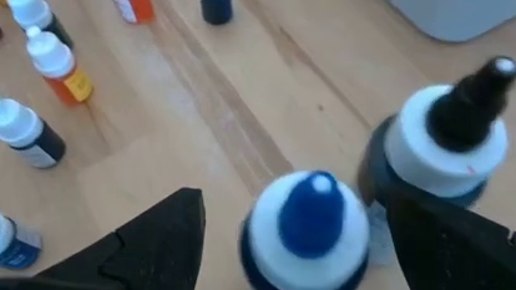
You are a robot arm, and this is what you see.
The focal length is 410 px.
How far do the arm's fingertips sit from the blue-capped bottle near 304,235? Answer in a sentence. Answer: The gap from the gripper tips to the blue-capped bottle near 304,235 is around 1.0 in.
